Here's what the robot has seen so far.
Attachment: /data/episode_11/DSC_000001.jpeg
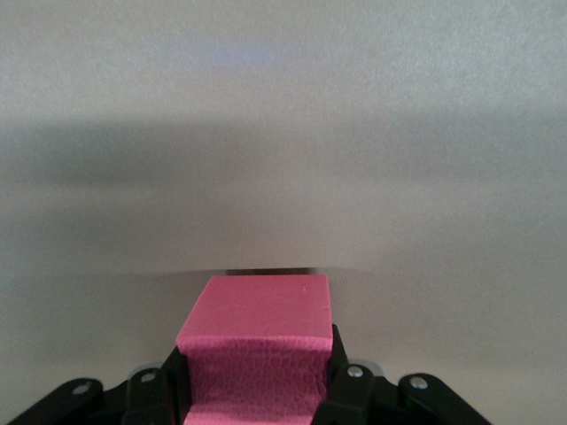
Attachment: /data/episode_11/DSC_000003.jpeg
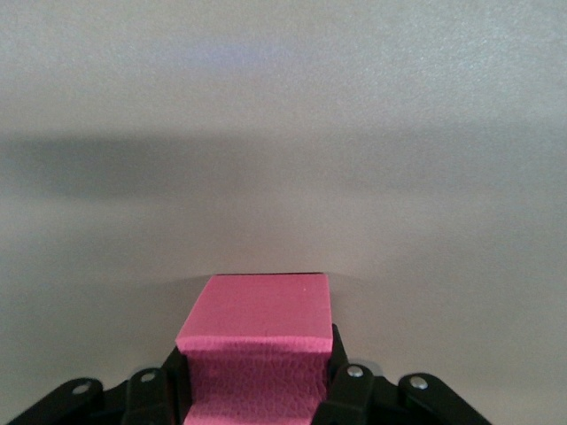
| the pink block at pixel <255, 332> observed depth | 0.123 metres |
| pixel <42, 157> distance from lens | 0.163 metres |
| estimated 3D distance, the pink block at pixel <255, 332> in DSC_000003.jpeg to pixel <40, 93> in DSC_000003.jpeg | 0.144 metres |
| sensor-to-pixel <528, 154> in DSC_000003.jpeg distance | 0.157 metres |
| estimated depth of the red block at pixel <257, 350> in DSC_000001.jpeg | 0.119 metres |
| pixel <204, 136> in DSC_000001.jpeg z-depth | 0.167 metres |
